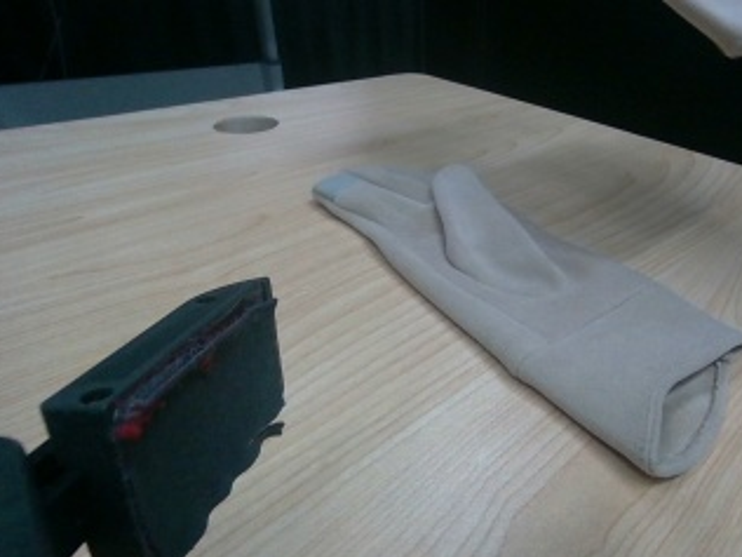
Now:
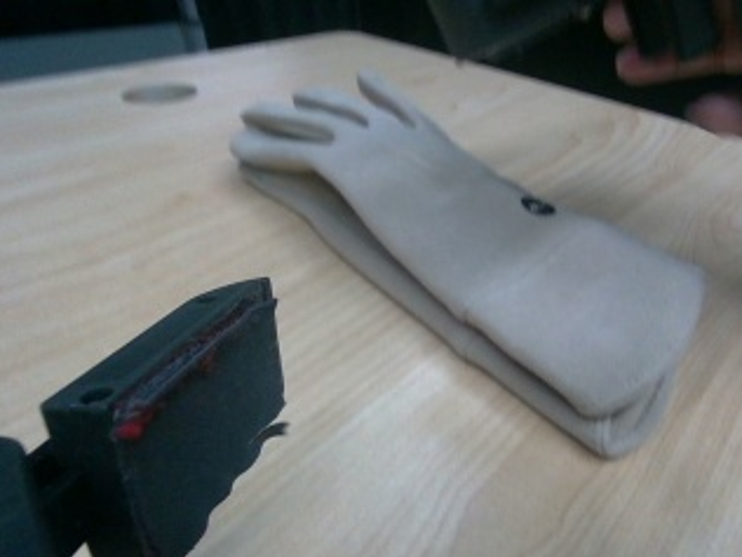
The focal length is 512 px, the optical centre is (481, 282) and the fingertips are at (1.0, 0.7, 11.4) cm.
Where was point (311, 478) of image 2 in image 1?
[368, 477]
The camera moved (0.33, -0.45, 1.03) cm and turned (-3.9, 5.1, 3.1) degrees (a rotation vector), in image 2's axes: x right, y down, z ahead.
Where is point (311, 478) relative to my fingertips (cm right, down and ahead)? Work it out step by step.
Match in image 1: (368, 477)
Lens distortion: small
Corrected for the turn = (368, 477) rotated by (3.9, -5.1, -3.1) degrees = (332, 449)
Shift in y = 449 - 478 = -29 px
Pixels from centre = 449 - 282 = 167 px
Depth = (focal length · move down - pixels from centre · move ahead) / shift = (512 · (-0.45) - 167 · 1.03) / (-29) = (-230.4 - 172.01) / (-29) = -402.41 / (-29) = 13.9 cm
Right of the camera = (x - centre x) · depth / focal length = (311 - 481) · 13.9 / 512 = -4.6 cm
Down from the camera = (y - centre y) · depth / focal length = (478 - 282) · 13.9 / 512 = 5.3 cm
From the fingertips = (right, down, depth) - fingertips = (-4.6, 5.3, 13.9) - (1.0, 0.7, 11.4) = (-5.6, 4.6, 2.5) cm
Is that point where the fingertips would close? no
